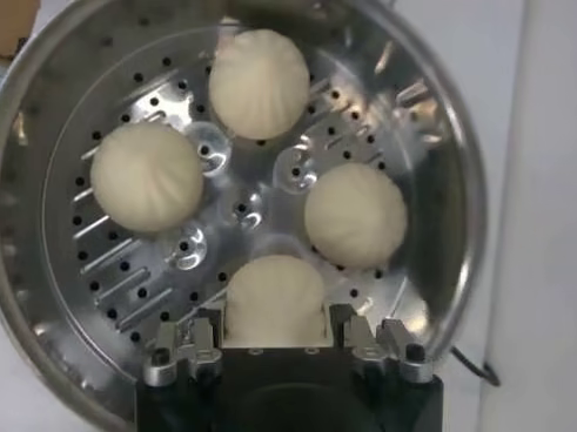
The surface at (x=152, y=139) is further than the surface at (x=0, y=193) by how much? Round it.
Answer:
4 cm
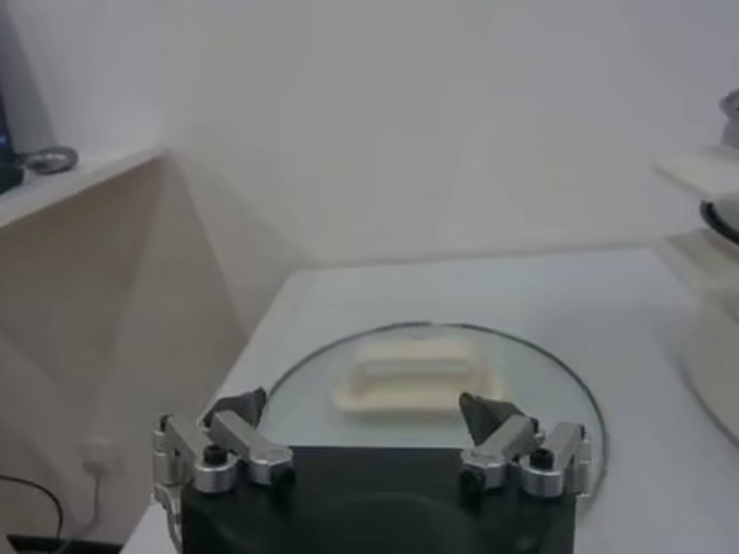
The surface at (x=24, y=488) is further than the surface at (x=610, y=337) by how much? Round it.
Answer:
65 cm
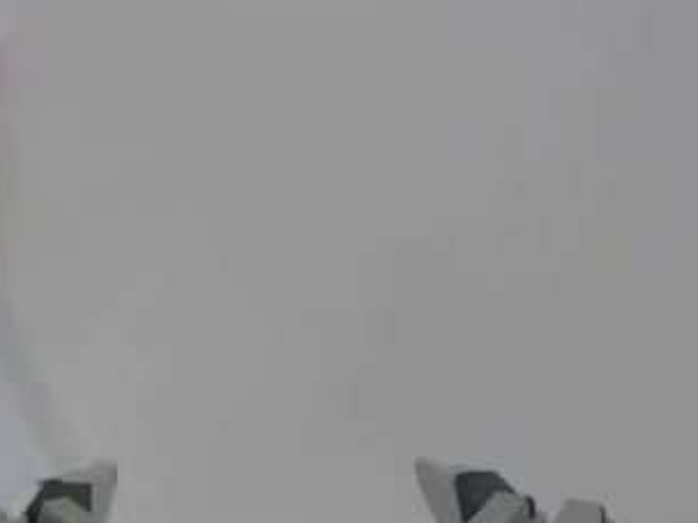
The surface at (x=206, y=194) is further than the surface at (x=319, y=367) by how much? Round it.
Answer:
9 cm
